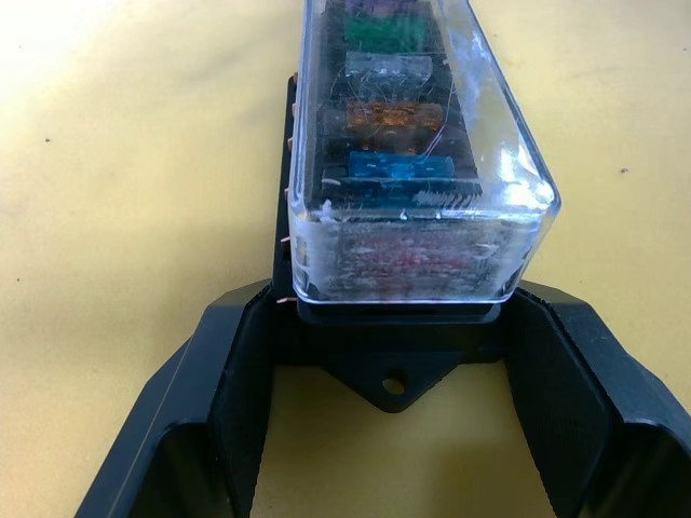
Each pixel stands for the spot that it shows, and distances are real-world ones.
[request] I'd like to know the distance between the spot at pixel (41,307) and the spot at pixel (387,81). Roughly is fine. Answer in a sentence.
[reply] My estimate is 4 inches.
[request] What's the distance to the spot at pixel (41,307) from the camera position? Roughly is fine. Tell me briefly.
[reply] Roughly 4 inches.
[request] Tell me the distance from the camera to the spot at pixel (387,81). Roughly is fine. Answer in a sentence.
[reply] The depth is 3 inches.
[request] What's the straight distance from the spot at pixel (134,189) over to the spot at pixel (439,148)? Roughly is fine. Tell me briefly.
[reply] ~4 inches
